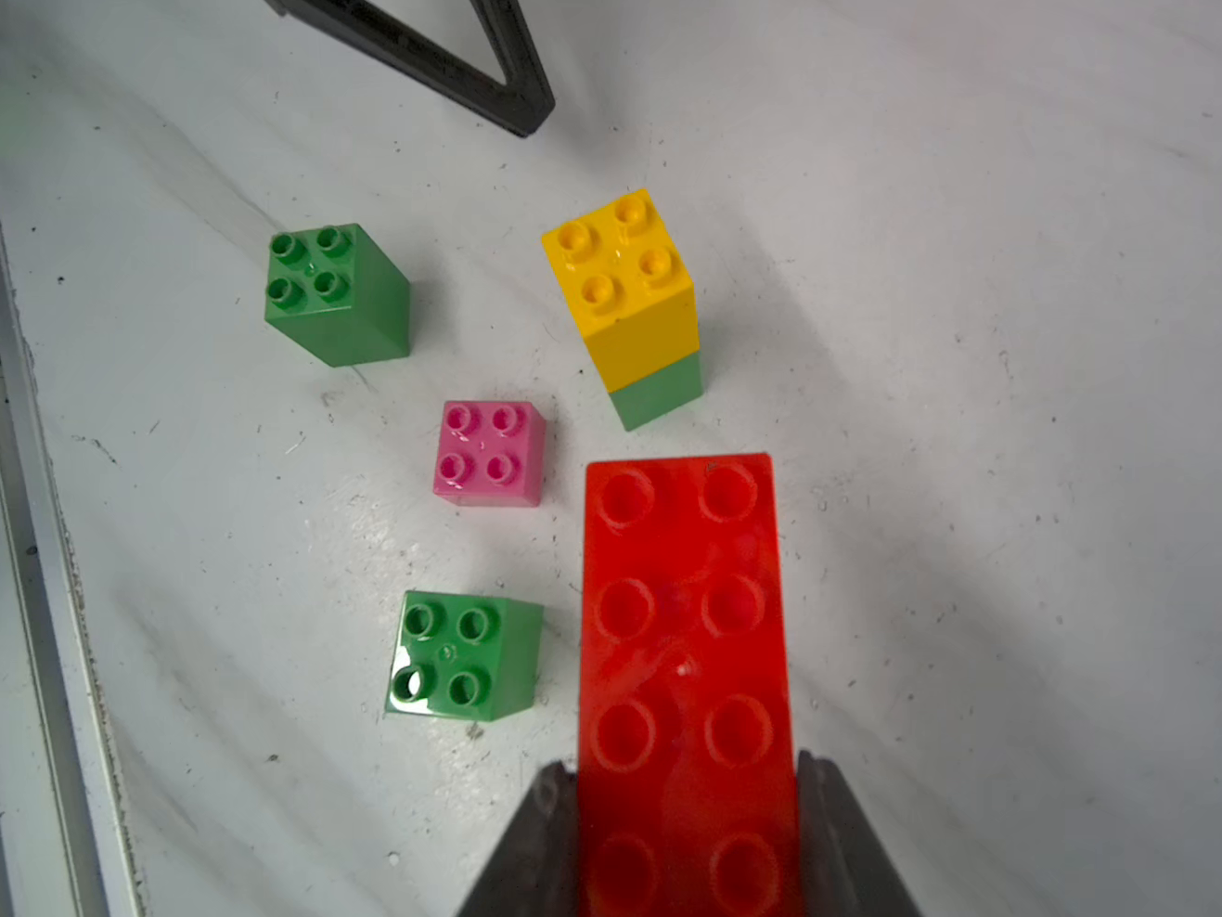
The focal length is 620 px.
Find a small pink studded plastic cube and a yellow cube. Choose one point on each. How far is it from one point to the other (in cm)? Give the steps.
Small pink studded plastic cube: at (495, 435), depth ≈ 21.3 cm
Yellow cube: at (612, 257), depth ≈ 16.7 cm
Offset in the image plane ≈ 6.3 cm
Depth offset = 21.3 − 16.7 = 4.6 cm
Straight-line distance = √(offset in the image plane² + depth offset²) = √(6.3² + 4.6²) = 7.8 cm
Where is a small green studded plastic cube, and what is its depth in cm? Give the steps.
Position in the image: (334, 289)
Edge pixels: (337, 226), (337, 366)
Span in pixels = 366 − 226 = 140 px
Actual span ≈ 5.0 cm
Distance = focal length × actual span / span in pixels = 620 × 5.0 / 140 = 22.1 cm
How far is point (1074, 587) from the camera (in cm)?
20.9
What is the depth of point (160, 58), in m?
0.295
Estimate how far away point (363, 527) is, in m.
0.227
